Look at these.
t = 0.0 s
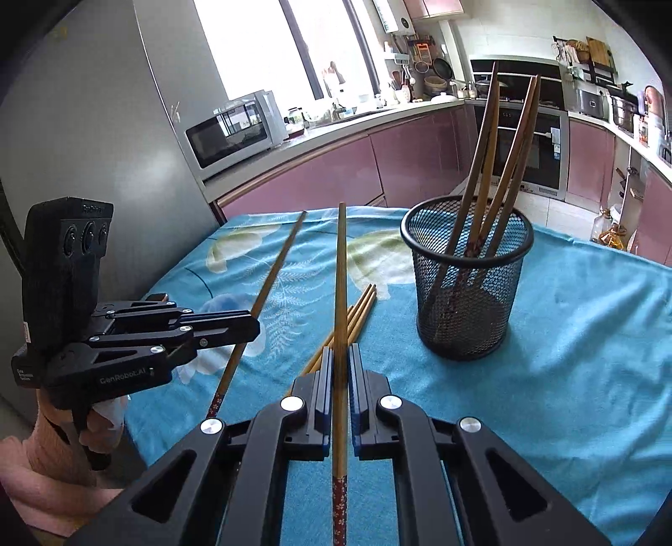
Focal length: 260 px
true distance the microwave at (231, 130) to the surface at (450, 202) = 89.6 cm.
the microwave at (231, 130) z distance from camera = 74.3 cm.
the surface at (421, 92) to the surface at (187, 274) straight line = 259.0 cm.
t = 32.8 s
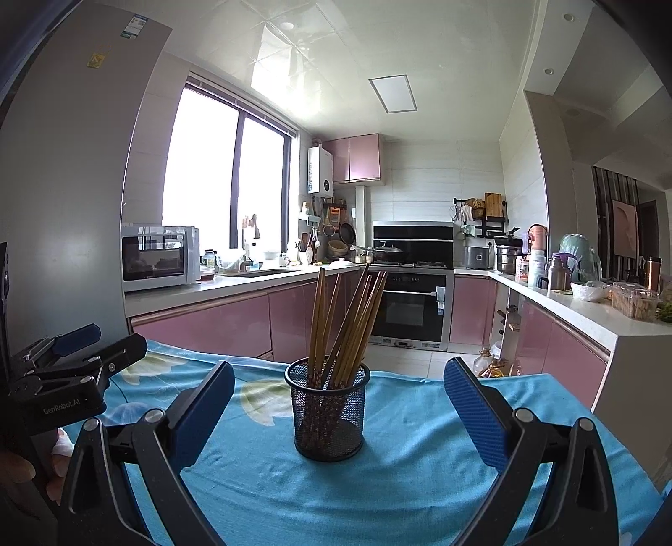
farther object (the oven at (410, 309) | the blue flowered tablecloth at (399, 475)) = The oven.
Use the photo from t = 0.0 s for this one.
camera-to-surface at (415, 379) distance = 18.1 cm.
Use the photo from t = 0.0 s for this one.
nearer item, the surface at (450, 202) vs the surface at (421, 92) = The surface at (450, 202).
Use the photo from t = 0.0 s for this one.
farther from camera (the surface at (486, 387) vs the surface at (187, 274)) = The surface at (187, 274).
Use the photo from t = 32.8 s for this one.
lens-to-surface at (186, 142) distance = 129.3 cm.
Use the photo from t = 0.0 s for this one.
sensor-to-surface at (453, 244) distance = 17.5 cm.
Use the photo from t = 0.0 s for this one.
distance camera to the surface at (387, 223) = 34.7 cm.
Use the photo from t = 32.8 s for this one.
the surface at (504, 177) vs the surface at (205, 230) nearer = The surface at (205, 230).
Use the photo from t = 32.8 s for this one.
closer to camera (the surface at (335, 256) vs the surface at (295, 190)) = The surface at (295, 190).
